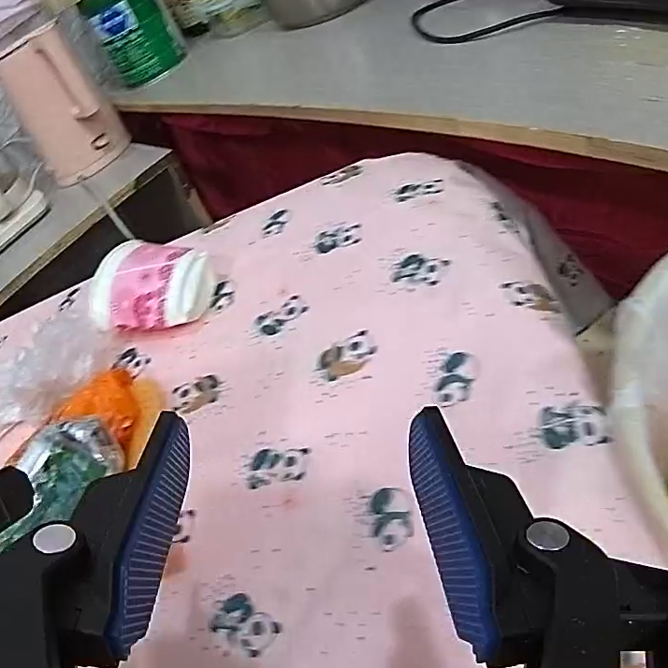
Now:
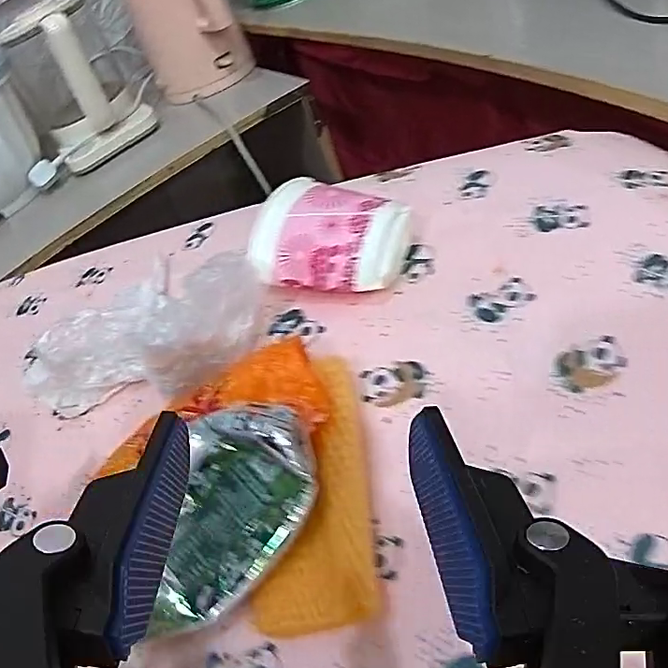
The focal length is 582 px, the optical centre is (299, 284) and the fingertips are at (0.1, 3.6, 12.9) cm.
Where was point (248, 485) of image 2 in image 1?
[72, 476]
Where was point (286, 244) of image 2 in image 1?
[115, 297]
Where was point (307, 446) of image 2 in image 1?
[116, 446]
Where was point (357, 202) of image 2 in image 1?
[166, 254]
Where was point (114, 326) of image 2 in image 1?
out of view
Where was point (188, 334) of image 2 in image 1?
[39, 375]
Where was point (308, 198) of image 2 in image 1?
[131, 258]
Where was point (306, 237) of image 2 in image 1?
[128, 288]
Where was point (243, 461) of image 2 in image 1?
[69, 459]
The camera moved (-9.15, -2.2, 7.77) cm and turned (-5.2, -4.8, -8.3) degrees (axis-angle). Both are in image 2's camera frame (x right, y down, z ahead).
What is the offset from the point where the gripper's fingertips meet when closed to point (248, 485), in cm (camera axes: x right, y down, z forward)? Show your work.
In image 1: (72, 476)
Lens distortion: too large to triangulate
Depth by eye ≈ 23.6 cm
Right of the camera ≈ -2.2 cm
Down from the camera ≈ 8.5 cm
From the fingertips = (right, down, depth) − fingertips = (-2.2, 8.5, 23.6) − (0.1, 3.6, 12.9) = (-2.3, 4.9, 10.7) cm
Is that point where the fingertips would close? no
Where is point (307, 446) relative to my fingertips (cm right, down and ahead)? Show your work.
In image 1: (116, 446)
Lens distortion: too large to triangulate
Depth by eye ≈ 23.2 cm
Right of the camera ≈ 0.3 cm
Down from the camera ≈ 6.7 cm
From the fingertips = (right, down, depth) − fingertips = (0.3, 6.7, 23.2) − (0.1, 3.6, 12.9) = (0.2, 3.1, 10.3) cm
Is that point where the fingertips would close? no
